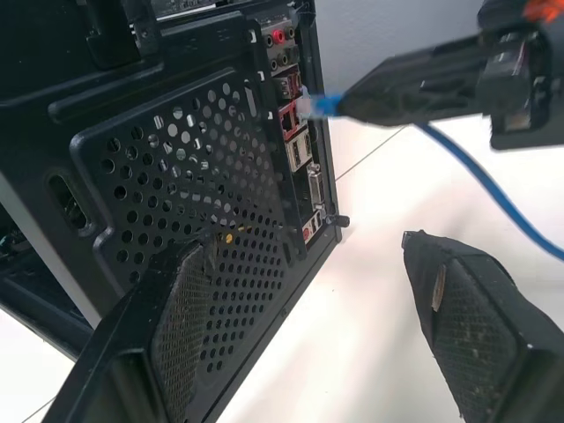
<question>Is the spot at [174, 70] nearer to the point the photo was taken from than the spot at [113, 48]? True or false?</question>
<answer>false</answer>
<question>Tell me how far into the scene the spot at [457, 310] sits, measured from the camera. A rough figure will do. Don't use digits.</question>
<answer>three inches</answer>
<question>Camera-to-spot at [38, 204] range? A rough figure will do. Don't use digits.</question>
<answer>four inches</answer>
